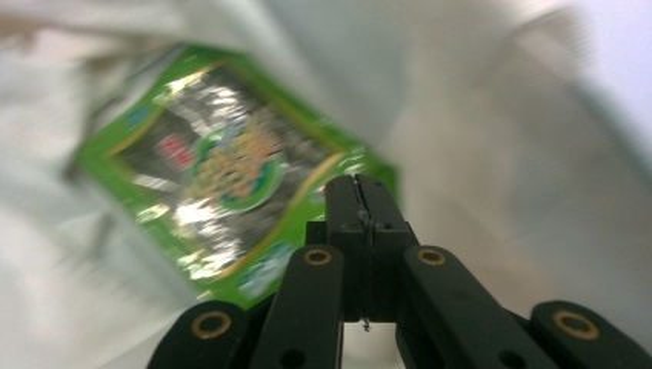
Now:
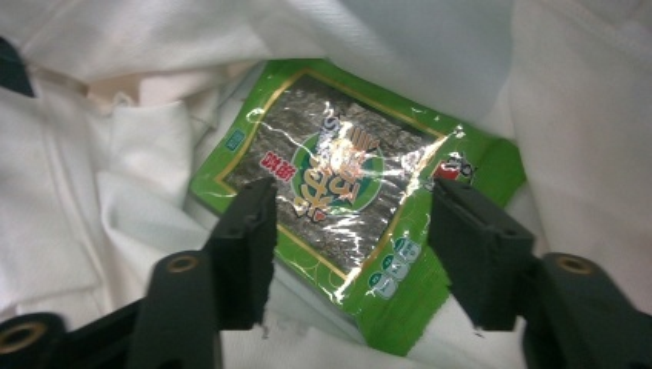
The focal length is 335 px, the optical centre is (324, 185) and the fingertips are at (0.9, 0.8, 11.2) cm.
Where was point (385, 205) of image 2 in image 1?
[273, 209]
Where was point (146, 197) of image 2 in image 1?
[13, 159]
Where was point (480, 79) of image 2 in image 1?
[379, 110]
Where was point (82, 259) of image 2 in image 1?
out of view
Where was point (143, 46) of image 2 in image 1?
out of view
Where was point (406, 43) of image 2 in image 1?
[319, 61]
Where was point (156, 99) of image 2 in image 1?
[51, 54]
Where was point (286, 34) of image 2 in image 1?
[211, 22]
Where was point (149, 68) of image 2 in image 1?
[48, 19]
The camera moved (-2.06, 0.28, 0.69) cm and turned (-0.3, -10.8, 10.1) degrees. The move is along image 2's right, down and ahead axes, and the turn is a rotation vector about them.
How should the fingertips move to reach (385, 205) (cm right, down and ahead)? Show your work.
In image 1: (273, 209)
Lens distortion: small
Without the rotation = (273, 209) rotated by (0.3, 10.8, -10.1) degrees = (341, 210)
Shift in x = 341 - 385 = -44 px
Pixels from centre = 341 - 324 = 17 px
Depth = (focal length * move right - pixels from centre * move ahead) / shift = (335 * (-2.06) - 17 * 0.69) / (-44) = (-690.1 - 11.73) / (-44) = -701.83 / (-44) = 16.0 cm
Right of the camera = (x - centre x) * depth / focal length = (385 - 324) * 16.0 / 335 = 2.9 cm
Down from the camera = (y - centre y) * depth / focal length = (205 - 185) * 16.0 / 335 = 1.0 cm
From the fingertips = (right, down, depth) - fingertips = (2.9, 1.0, 16.0) - (0.9, 0.8, 11.2) = (2.0, 0.2, 4.8) cm
Between the fingers? no
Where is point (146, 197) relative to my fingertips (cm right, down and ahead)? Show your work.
In image 1: (13, 159)
Lens distortion: small
Without the rotation = (13, 159) rotated by (0.3, 10.8, -10.1) degrees = (114, 203)
Shift in x = 114 - 146 = -32 px
Pixels from centre = 114 - 324 = -210 px
Depth = (focal length * move right - pixels from centre * move ahead) / shift = (335 * (-2.06) - (-210) * 0.69) / (-32) = (-690.1 - (-144.9)) / (-32) = -545.2 / (-32) = 17.0 cm
Right of the camera = (x - centre x) * depth / focal length = (146 - 324) * 17.0 / 335 = -9.0 cm
Down from the camera = (y - centre y) * depth / focal length = (197 - 185) * 17.0 / 335 = 0.6 cm
From the fingertips = (right, down, depth) - fingertips = (-9.0, 0.6, 17.0) - (0.9, 0.8, 11.2) = (-9.9, -0.2, 5.8) cm
Between the fingers? no
